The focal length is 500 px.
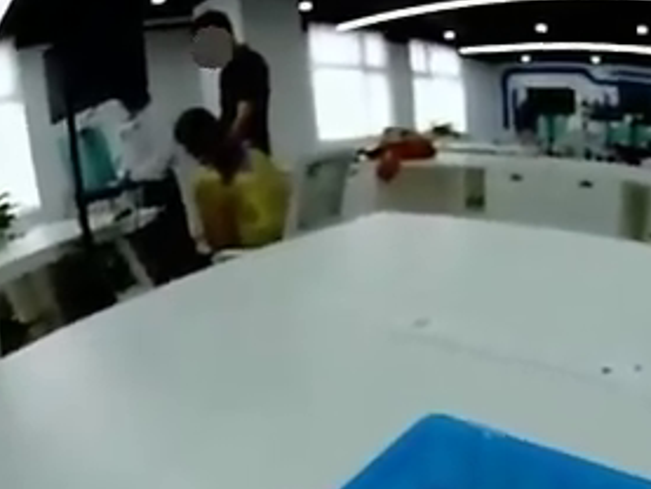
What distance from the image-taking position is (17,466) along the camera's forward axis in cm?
32.8

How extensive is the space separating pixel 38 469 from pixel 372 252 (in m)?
0.616

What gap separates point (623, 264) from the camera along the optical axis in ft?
2.239

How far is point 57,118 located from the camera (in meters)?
1.738

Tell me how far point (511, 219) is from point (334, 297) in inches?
86.88

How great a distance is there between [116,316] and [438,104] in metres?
5.683

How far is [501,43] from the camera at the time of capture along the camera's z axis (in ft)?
17.761

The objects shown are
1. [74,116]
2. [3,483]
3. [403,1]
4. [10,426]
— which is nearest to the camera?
[3,483]

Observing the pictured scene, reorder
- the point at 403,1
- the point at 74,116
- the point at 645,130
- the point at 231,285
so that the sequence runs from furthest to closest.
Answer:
the point at 403,1
the point at 645,130
the point at 74,116
the point at 231,285

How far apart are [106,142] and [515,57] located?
5094 millimetres

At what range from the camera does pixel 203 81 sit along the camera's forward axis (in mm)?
4290

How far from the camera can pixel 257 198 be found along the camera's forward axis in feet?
6.002

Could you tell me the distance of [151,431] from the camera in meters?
0.361

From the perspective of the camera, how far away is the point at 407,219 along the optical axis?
1.090m

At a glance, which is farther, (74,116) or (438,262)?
(74,116)

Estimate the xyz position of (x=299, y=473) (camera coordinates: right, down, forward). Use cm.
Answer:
(-1.8, 14.4, 29.1)

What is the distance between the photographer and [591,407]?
32.1cm

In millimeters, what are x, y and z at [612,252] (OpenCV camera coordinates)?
(482, -13, 752)

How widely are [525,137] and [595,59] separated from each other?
4.291 feet

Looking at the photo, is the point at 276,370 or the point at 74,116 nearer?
the point at 276,370

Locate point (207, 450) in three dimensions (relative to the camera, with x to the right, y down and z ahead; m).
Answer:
(-0.087, 0.143, 0.327)

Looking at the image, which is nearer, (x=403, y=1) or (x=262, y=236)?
(x=262, y=236)

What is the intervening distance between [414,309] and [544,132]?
5.086 metres
